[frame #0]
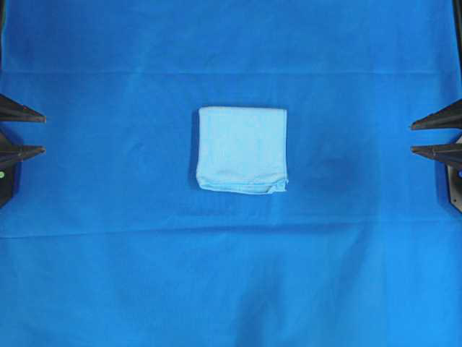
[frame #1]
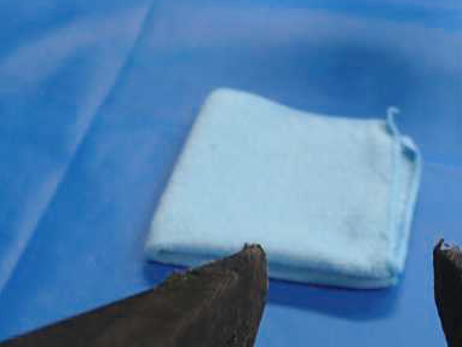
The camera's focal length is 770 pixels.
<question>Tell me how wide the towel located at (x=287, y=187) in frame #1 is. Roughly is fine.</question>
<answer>around 0.16 m</answer>
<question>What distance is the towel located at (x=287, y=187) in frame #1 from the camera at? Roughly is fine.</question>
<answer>around 0.48 m</answer>
